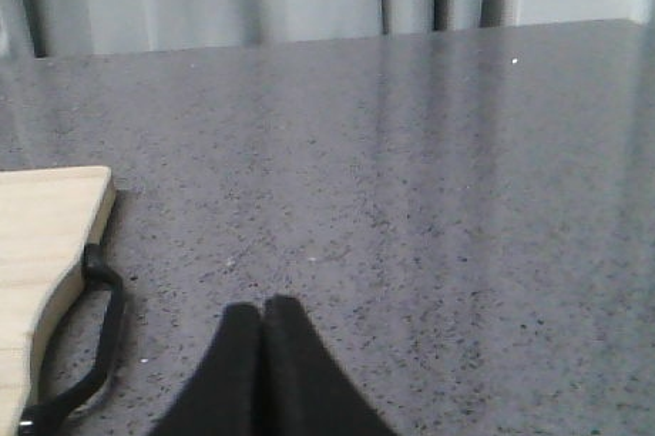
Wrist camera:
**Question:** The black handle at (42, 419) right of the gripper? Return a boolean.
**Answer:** False

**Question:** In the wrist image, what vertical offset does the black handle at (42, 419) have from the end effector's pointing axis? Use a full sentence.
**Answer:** From the hand camera's perspective, the black handle at (42, 419) is offset from the gripper centerline by 8.2 cm down.

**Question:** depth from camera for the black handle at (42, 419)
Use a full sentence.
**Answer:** The distance between the lens and the black handle at (42, 419) is 22.0 cm.

